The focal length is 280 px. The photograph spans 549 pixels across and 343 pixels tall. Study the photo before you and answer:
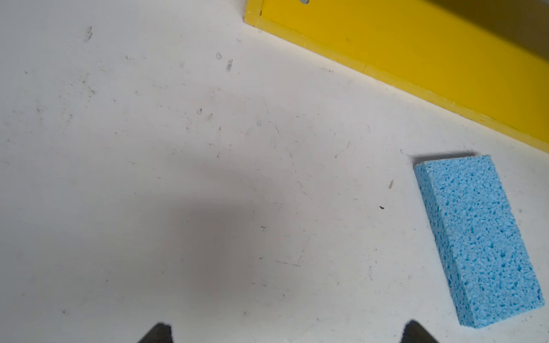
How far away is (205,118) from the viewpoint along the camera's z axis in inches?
8.26

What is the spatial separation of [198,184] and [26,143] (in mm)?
103

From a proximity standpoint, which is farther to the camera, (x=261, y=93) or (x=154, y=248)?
(x=261, y=93)

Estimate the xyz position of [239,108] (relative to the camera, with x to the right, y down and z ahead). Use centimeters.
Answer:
(-2.6, -4.5, 21.9)

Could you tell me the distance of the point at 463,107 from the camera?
264 mm

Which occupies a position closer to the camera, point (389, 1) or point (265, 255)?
point (265, 255)

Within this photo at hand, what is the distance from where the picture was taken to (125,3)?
0.22 m

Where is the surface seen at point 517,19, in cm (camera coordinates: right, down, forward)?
(28.1, -16.5, 31.9)

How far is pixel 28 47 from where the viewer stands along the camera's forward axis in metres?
0.20

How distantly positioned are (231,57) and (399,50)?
0.510ft

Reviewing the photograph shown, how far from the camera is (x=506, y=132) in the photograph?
0.907 ft

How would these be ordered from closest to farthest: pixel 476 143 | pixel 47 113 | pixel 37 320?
pixel 37 320 < pixel 47 113 < pixel 476 143

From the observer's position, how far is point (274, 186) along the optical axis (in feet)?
0.68

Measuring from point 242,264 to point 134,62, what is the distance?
155 mm

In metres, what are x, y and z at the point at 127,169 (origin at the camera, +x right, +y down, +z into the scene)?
(-0.094, -0.001, 0.188)

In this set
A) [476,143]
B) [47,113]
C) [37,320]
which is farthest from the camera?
[476,143]

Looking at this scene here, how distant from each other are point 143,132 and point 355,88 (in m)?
0.17

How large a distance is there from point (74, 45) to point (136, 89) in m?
0.05

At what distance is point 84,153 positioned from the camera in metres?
0.18

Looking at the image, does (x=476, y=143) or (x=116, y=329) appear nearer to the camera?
(x=116, y=329)

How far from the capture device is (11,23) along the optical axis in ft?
0.65

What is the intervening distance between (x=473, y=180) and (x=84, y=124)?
0.979 ft

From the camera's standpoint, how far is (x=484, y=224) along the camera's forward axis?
0.745 feet
